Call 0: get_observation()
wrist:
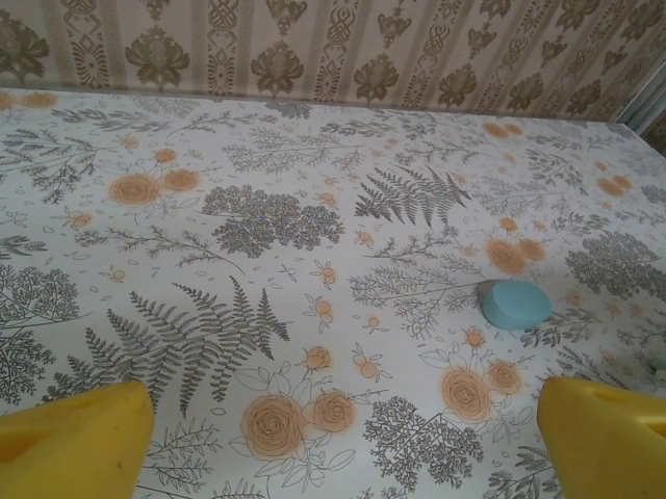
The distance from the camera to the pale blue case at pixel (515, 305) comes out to 0.35 metres.
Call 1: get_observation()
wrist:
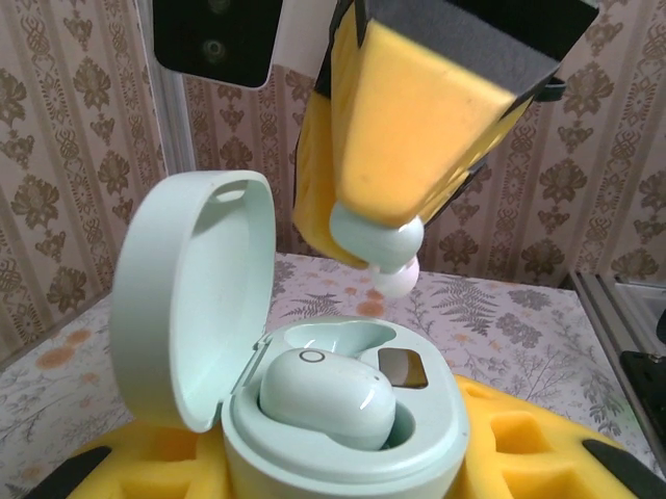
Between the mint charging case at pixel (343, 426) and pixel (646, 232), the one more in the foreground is the mint charging case at pixel (343, 426).
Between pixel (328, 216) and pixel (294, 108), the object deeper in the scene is pixel (294, 108).
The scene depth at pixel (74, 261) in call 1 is 0.60 metres.
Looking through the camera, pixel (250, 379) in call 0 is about 0.28 metres away.
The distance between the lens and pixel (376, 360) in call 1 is 0.08 metres.
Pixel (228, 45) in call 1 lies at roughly 0.14 metres from the camera.
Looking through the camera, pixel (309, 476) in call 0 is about 0.25 metres away.
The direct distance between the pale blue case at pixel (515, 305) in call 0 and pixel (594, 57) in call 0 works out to 0.55 metres.
